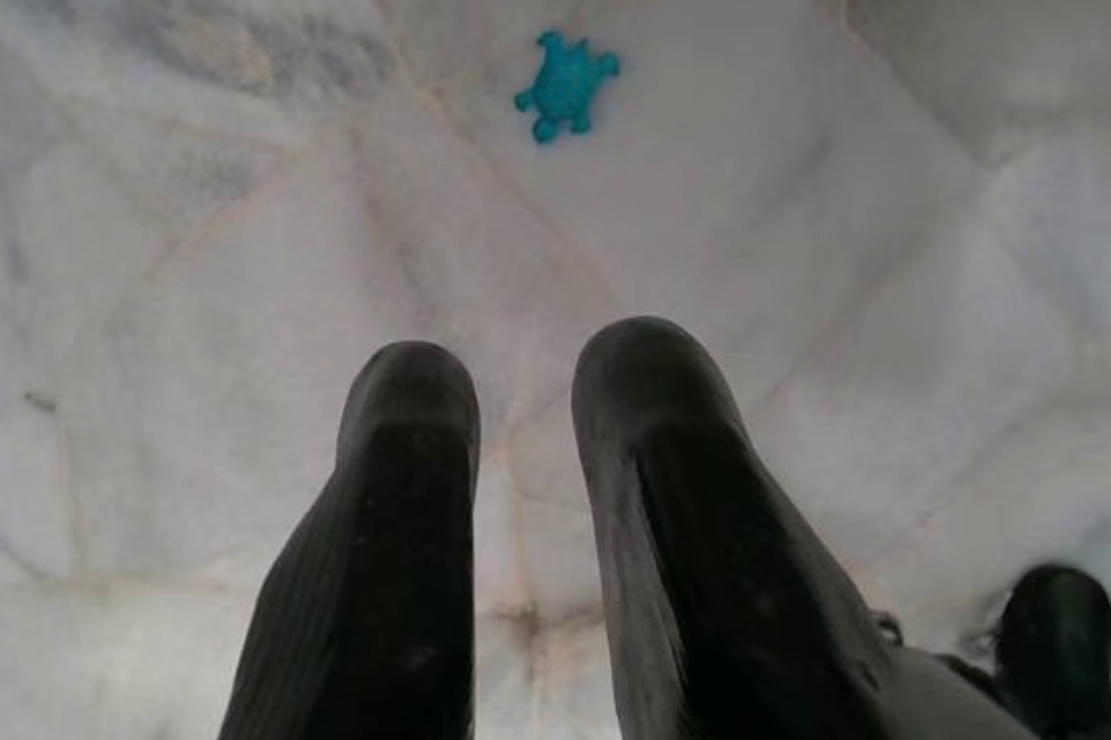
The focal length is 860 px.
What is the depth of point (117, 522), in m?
0.758
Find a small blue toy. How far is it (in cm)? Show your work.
Pixel: (561, 94)
Edge pixels: (536, 140), (585, 41)
Apparent size = sqrt((585 - 536)**2 + (140 - 41)**2) = 110 px
Actual size ~ 9.2 cm
Depth = focal length * actual size / apparent size = 860 * 9.2 / 110 = 71.9 cm
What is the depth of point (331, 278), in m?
0.737
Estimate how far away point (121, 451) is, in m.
0.761
